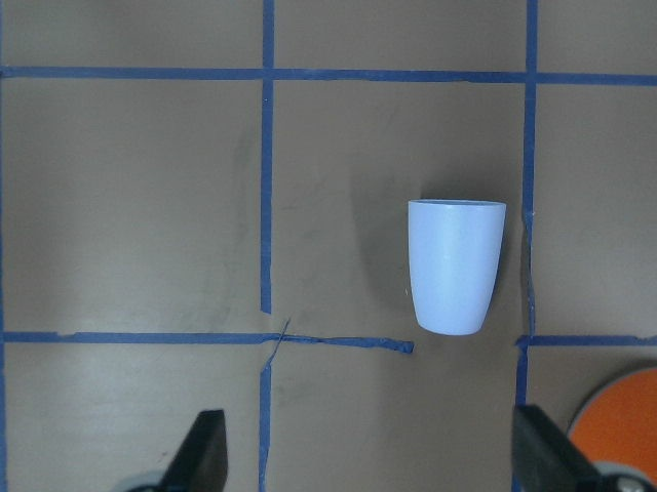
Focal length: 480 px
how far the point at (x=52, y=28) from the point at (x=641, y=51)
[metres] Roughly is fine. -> About 0.53 m.
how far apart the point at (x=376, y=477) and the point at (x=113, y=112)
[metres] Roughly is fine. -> About 0.41 m.
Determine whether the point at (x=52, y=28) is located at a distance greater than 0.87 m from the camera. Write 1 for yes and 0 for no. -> 0
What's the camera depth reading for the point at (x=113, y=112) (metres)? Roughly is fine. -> About 0.42 m.
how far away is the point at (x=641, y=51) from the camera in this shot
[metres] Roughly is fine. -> About 0.43 m.
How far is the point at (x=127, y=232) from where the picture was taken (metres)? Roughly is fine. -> About 0.43 m.
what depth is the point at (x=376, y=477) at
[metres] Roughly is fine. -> About 0.45 m.
